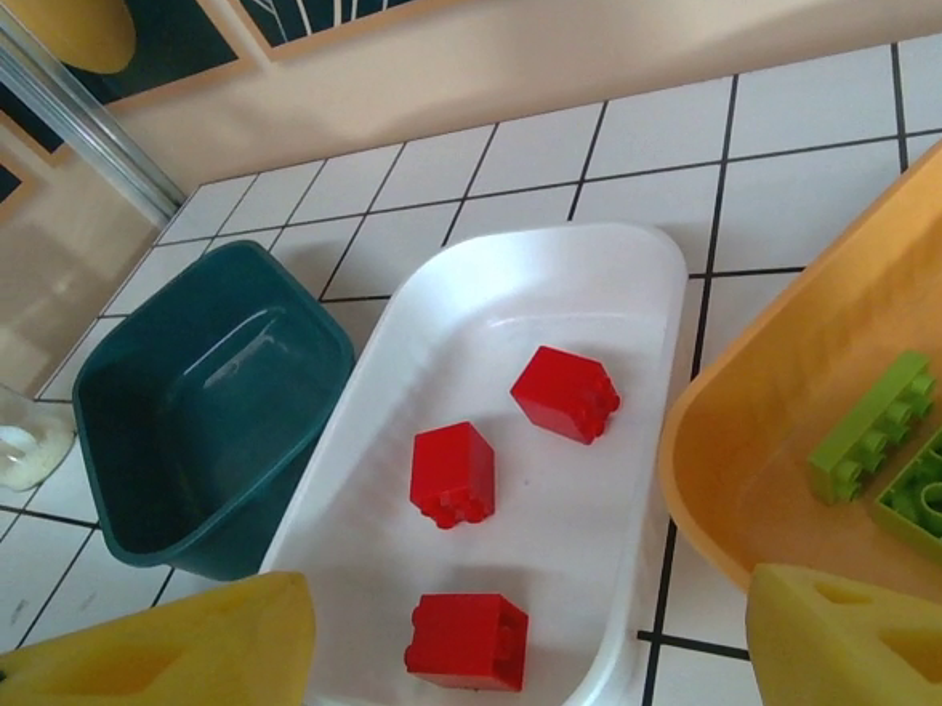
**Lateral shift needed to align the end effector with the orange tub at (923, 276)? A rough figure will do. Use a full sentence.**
With respect to the gripper tips, the lateral displacement of the orange tub at (923, 276) is 0.19 m right.

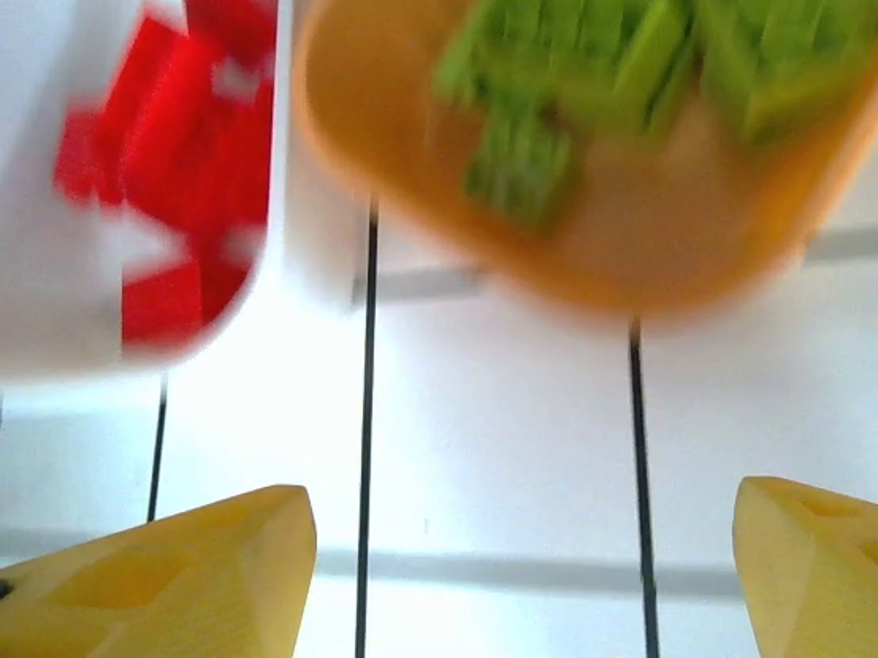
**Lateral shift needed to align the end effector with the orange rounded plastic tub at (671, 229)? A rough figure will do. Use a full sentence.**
With respect to the gripper tips, the lateral displacement of the orange rounded plastic tub at (671, 229) is 0.05 m right.

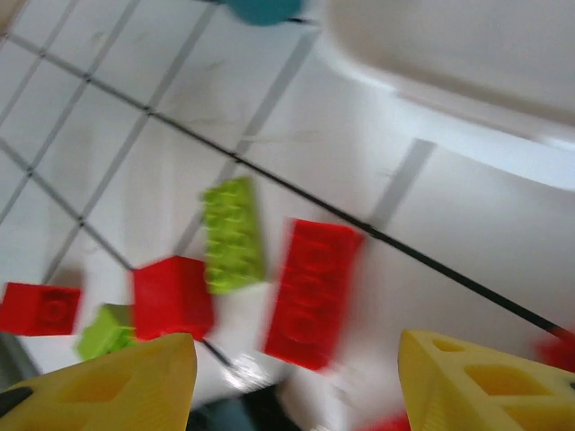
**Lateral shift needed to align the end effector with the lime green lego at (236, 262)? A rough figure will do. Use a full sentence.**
With respect to the gripper tips, the lateral displacement of the lime green lego at (236, 262) is 0.03 m left.

